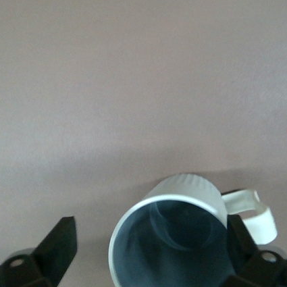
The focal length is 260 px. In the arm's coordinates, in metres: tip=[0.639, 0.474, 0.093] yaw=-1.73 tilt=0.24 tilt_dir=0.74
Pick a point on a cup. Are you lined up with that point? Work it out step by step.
Cup: at (173, 233)
Going straight down, the gripper lands at: (174, 189)
Error right in the picture ≈ 0.001 m
Error up in the picture ≈ -0.034 m
Picture right, in the arm's axes = (cos(yaw), sin(yaw)) = (cos(-1.73), sin(-1.73)) = (-0.159, -0.987)
Picture up, in the arm's axes = (-sin(yaw), cos(yaw)) = (0.987, -0.159)
Move = error right × picture right + error up × picture up = 0.001 × (-0.159, -0.987) + (-0.034) × (0.987, -0.159) = (-0.034, 0.004) m
New position = tip + move = (0.639, 0.474) + (-0.034, 0.004) = (0.605, 0.478) m
Length of the move = √((-0.034)² + 0.004²) = 0.034 m
Lined up (within 0.02 m)? 0.034 ≥ 0.02, so no
